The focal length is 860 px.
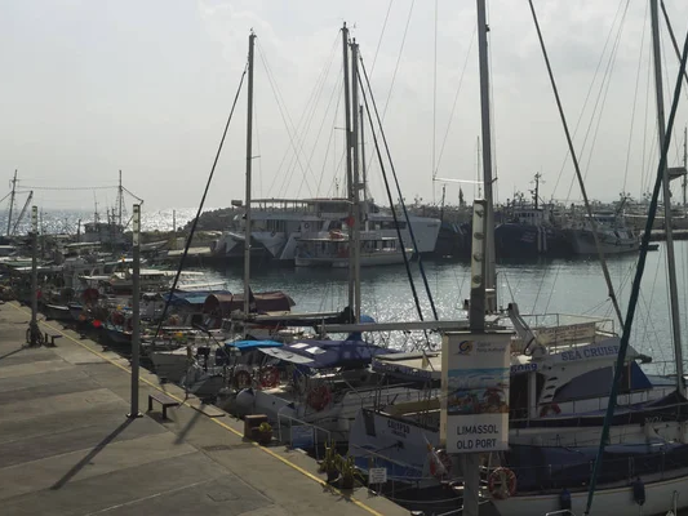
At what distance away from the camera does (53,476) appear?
53.8 ft

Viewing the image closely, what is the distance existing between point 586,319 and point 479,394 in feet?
45.5

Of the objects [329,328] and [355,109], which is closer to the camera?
[329,328]

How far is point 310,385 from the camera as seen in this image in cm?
2351

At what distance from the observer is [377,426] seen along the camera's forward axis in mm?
19973

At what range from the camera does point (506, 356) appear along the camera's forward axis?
10.0m

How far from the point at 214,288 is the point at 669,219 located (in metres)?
38.1

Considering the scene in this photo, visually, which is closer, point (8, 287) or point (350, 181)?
point (350, 181)

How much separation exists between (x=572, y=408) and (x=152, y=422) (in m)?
10.2

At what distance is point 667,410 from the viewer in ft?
68.5

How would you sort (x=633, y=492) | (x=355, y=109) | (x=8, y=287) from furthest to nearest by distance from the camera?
1. (x=8, y=287)
2. (x=355, y=109)
3. (x=633, y=492)

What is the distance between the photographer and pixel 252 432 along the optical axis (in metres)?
19.2

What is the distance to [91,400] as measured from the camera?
23.4m

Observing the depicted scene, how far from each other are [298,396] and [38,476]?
861 centimetres

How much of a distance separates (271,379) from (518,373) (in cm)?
822

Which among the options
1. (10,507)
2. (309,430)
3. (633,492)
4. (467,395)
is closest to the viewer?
(467,395)

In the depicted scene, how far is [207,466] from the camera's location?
56.0 feet

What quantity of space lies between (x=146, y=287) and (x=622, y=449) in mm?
36992

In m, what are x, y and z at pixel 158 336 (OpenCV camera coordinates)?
(-7.87, 3.31, 36.44)

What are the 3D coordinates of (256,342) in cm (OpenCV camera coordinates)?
(-281, 270, 2745)

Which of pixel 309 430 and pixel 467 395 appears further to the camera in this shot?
pixel 309 430

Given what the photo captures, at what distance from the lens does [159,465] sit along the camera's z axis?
1717cm

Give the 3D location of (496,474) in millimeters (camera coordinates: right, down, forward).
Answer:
(2940, 4173, 16479)
